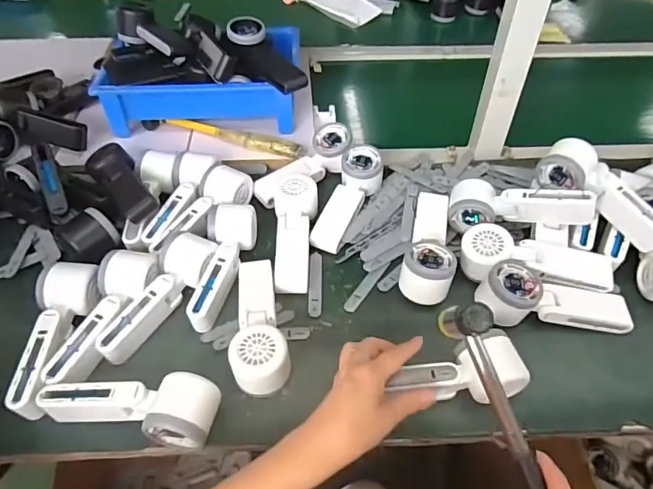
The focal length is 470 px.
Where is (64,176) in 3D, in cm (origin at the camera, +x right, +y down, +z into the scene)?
(-36.3, -9.5, 64.2)

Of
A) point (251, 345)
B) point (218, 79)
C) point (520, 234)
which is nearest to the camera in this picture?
point (251, 345)

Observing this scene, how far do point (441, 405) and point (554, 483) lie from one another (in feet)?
0.522

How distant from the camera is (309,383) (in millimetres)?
492

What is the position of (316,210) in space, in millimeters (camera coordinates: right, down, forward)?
(-14, -47, 624)

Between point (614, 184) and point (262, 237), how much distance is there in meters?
0.441

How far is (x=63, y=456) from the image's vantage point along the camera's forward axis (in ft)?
1.525

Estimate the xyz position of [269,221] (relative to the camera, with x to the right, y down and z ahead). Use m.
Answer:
(-0.079, -0.032, 0.647)

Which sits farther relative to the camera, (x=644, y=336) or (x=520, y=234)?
(x=520, y=234)

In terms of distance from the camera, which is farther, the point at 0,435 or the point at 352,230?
the point at 352,230

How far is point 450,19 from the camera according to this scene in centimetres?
107.0

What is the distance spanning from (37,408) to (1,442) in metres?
0.052

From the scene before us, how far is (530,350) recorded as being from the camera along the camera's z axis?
19.26 inches

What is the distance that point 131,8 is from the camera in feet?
2.441

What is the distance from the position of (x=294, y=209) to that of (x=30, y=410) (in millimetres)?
356

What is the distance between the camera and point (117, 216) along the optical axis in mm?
603

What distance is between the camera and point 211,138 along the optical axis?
729 millimetres

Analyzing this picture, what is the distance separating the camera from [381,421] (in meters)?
0.391

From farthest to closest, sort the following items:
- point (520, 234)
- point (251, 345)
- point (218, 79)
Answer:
point (218, 79)
point (520, 234)
point (251, 345)

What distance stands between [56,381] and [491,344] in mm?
429

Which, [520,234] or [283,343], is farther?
[520,234]

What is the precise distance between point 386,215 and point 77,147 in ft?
1.551

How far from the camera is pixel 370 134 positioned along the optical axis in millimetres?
1634
